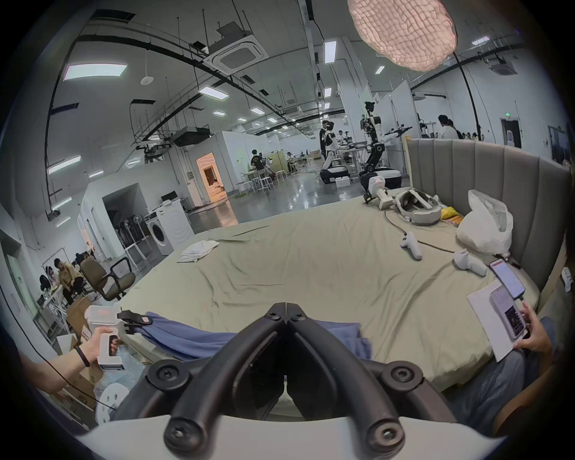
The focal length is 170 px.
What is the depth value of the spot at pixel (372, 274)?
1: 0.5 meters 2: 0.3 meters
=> 1
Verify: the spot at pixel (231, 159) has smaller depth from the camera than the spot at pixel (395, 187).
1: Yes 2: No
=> 2
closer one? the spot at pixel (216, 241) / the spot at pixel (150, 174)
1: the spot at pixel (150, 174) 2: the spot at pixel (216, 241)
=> 2
